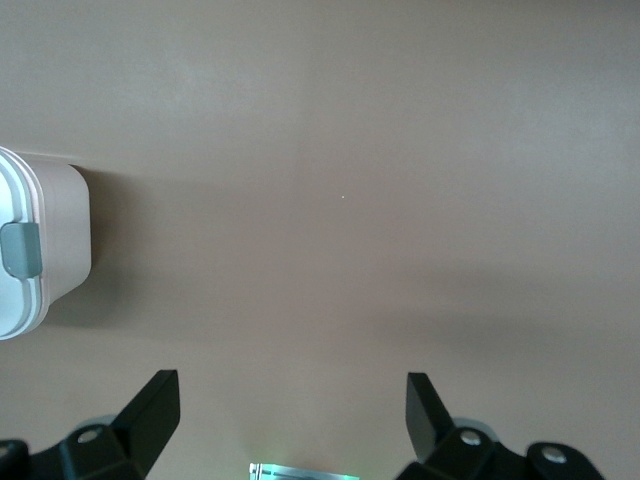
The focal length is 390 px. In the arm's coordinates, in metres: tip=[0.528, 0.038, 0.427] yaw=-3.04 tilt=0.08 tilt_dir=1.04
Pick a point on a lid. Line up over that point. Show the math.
Lid: at (21, 259)
Spot straight below the gripper: (326, 229)
Error right in the image ≈ -0.331 m
Error up in the image ≈ -0.003 m
Image right, in the arm's axes = (cos(yaw), sin(yaw)) = (cos(-3.04), sin(-3.04)) = (-0.995, -0.101)
Image up, in the arm's axes = (-sin(yaw), cos(yaw)) = (0.101, -0.995)
Move = error right × image right + error up × image up = -0.331 × (-0.995, -0.101) + (-0.003) × (0.101, -0.995) = (0.329, 0.036) m
Goal = tip + move = (0.528, 0.038) + (0.329, 0.036) = (0.857, 0.074) m
Distance to move = √(0.329² + 0.036²) = 0.331 m
Lined up to begin with (within 0.02 m)? 0.331 ≥ 0.02, so no
